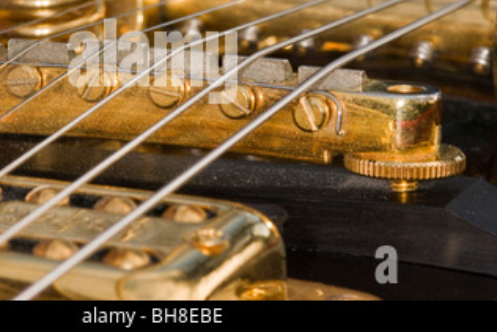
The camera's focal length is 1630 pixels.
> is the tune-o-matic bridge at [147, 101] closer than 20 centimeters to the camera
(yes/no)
No
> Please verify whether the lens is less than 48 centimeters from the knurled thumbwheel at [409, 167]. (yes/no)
Yes
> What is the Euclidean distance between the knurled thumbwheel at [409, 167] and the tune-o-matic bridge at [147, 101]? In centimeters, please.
3.9 centimeters
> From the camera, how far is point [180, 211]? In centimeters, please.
20.1 centimeters
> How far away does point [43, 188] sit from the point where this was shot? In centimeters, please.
21.1 centimeters
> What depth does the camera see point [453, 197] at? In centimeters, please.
22.3 centimeters
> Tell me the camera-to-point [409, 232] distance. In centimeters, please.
22.0 centimeters
